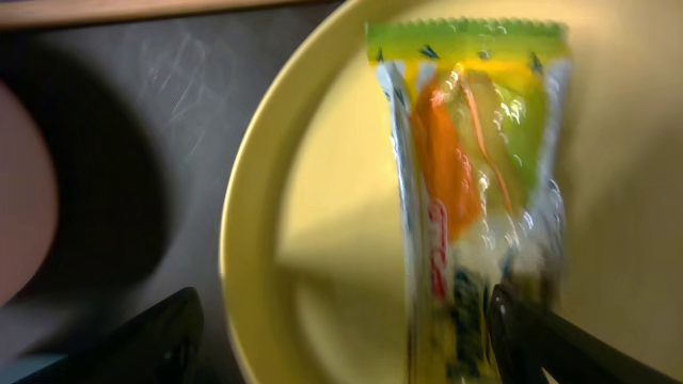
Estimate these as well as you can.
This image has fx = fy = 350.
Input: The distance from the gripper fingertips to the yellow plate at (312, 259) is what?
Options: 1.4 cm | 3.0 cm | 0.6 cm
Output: 3.0 cm
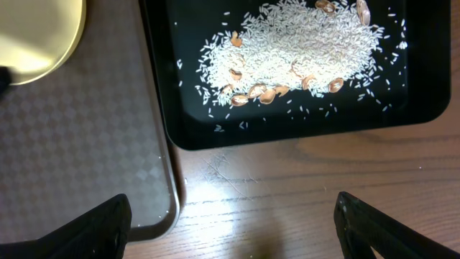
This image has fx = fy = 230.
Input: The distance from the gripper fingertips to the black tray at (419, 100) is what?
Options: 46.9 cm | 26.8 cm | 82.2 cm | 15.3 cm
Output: 26.8 cm
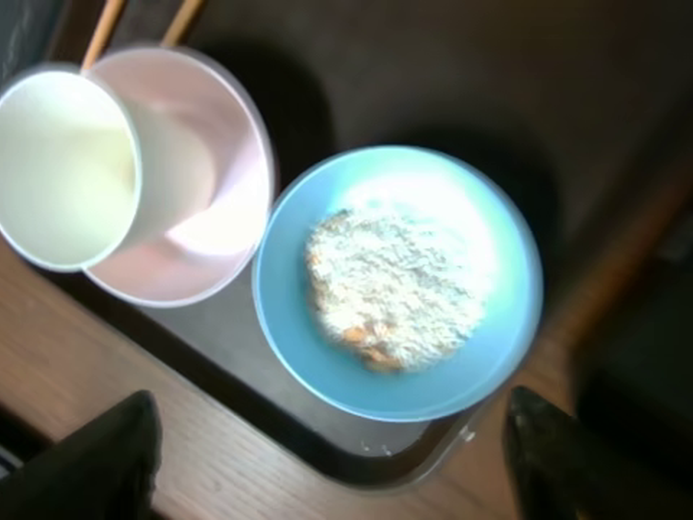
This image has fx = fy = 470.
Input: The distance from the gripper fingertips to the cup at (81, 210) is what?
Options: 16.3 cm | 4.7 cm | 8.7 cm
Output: 16.3 cm
